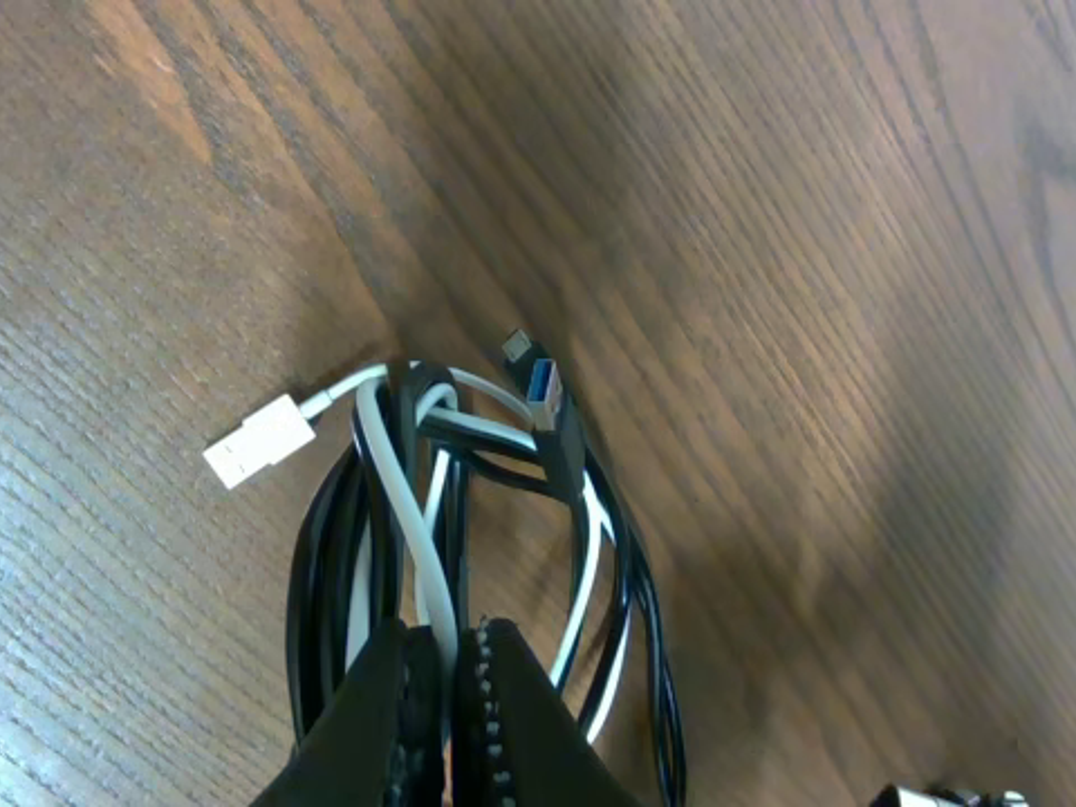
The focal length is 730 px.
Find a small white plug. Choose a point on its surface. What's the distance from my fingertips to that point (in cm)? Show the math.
Where the fingertips would meet: pixel (441, 662), depth ≈ 9.5 cm
Small white plug: pixel (272, 436), depth ≈ 19.1 cm
Ahead = object depth - fingertip depth = 19.1 - 9.5 = 9.6 cm
Right of the fingertips ≈ -4.5 cm
Down from the fingertips ≈ -2.5 cm
Straight-line distance = √(ahead² + right² + down²) = √(9.6² + (-4.5)² + (-2.5)²) = 10.9 cm
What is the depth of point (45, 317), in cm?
17.1
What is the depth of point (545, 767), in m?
0.060
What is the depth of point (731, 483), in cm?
24.8
